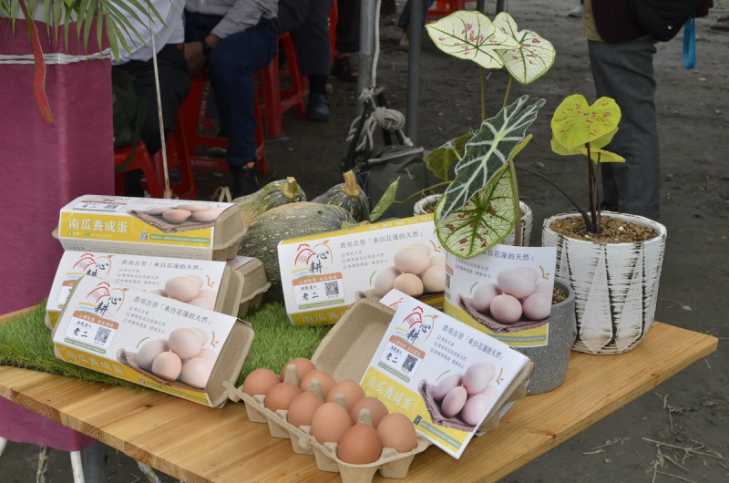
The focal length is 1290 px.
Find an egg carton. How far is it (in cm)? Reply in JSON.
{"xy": [325, 450], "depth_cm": 126.5}
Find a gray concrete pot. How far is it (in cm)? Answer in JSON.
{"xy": [555, 345], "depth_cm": 141.9}
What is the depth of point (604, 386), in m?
1.46
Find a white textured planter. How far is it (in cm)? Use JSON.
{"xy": [610, 284], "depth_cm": 147.0}
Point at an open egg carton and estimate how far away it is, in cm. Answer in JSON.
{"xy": [352, 366], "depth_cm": 146.8}
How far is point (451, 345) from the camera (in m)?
1.34
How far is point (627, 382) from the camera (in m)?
1.47
